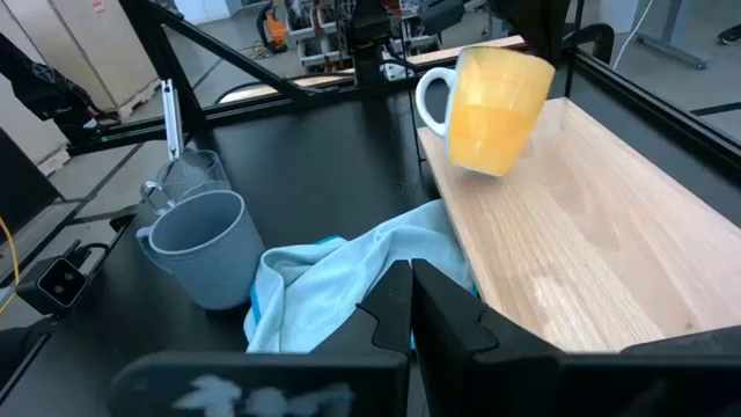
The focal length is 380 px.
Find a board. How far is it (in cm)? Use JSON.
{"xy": [602, 220], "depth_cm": 30.7}
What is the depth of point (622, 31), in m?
2.756
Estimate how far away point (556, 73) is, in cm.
63.9
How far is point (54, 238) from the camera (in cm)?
203.4
